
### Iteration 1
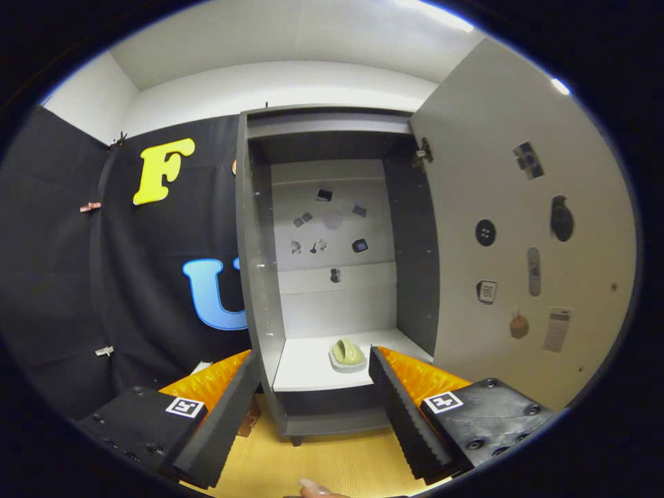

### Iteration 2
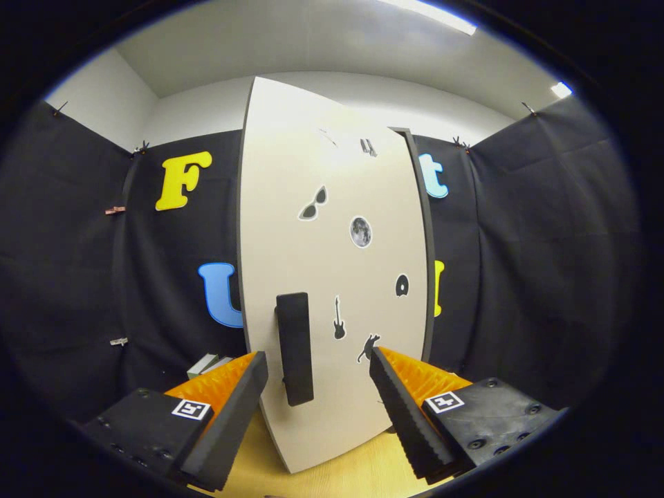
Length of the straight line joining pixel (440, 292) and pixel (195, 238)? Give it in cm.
About 108.6 centimetres.
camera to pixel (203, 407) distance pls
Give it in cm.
It's about 5.8 centimetres away.
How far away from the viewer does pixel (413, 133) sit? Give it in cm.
About 102.9 centimetres.
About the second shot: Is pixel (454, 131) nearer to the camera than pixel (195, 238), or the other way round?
Pixel (195, 238).
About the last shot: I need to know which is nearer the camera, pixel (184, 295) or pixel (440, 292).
The closer one is pixel (184, 295).
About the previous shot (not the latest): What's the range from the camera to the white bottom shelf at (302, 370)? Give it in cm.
Depth: 40.5 centimetres.
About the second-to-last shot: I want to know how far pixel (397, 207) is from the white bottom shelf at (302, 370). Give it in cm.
~52.1 centimetres
